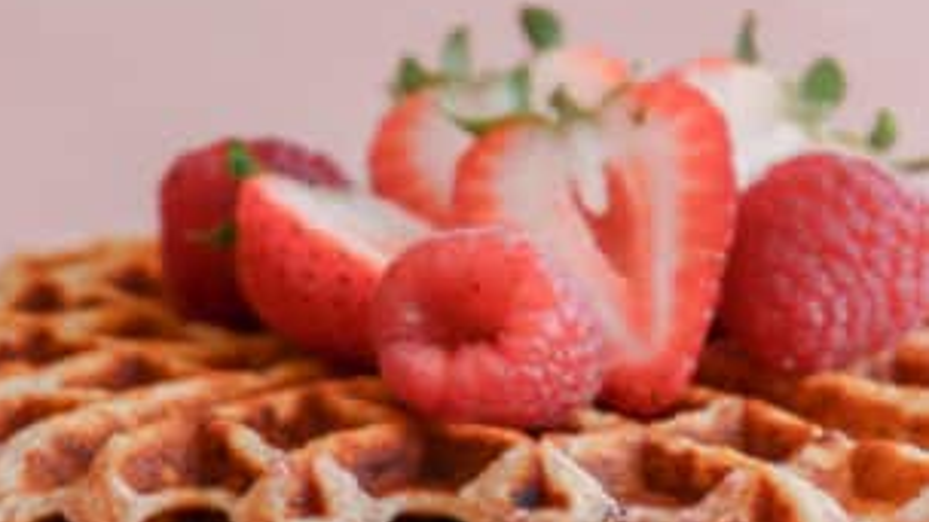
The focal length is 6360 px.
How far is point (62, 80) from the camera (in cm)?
109.2
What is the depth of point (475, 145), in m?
0.773
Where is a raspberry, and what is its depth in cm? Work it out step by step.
Pixel: (487, 331)
Endpoints: (380, 285), (597, 377)
Apparent span = sqrt((597 - 380)**2 + (377 - 285)**2) = 236 px
Physical span ~ 2.7 cm
Distance from the camera = focal length * physical span / apparent span = 6360 * 2.7 / 236 = 72.8 cm
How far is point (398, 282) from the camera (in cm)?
74.6
